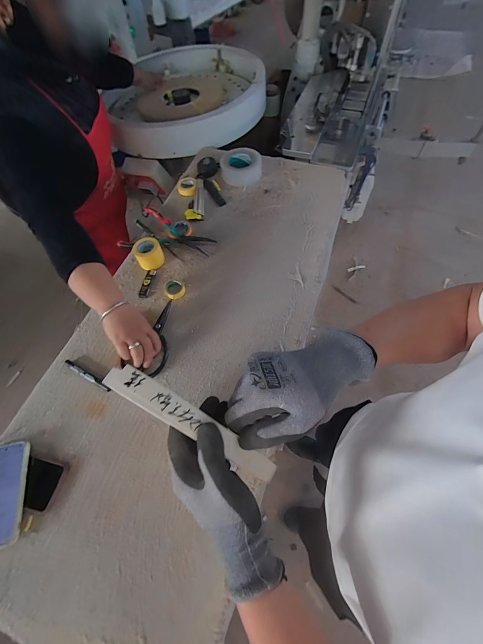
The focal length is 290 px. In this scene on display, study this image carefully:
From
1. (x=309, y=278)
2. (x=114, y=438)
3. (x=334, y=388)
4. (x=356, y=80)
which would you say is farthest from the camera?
(x=356, y=80)

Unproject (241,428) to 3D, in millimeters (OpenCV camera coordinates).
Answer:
(0, 110, 297)

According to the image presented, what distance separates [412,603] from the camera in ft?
0.700

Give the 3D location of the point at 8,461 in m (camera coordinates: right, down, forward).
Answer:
(-0.416, 0.250, 0.512)

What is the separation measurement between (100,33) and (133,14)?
23.1cm

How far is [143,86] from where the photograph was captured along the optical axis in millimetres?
1070

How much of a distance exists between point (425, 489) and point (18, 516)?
603mm

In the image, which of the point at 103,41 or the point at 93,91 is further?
the point at 103,41

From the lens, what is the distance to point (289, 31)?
135.8 centimetres

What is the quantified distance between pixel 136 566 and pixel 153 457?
6.05 inches

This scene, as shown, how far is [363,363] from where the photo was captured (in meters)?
0.304

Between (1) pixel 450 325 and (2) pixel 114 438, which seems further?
(2) pixel 114 438

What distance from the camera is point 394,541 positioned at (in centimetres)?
24.9

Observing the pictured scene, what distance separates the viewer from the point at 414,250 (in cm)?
211.5

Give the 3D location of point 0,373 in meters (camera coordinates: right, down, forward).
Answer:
(-1.293, 0.274, 1.536)

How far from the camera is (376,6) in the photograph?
1.034 m

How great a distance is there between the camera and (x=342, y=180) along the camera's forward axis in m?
0.873

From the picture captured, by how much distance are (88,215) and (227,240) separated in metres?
0.538

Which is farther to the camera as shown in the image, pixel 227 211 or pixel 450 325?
pixel 227 211

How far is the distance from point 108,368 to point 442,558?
23.76 inches

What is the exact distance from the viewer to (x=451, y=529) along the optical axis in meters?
0.202

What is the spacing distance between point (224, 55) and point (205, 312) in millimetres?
1213

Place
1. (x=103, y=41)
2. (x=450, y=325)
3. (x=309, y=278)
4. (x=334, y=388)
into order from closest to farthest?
(x=334, y=388) < (x=450, y=325) < (x=309, y=278) < (x=103, y=41)
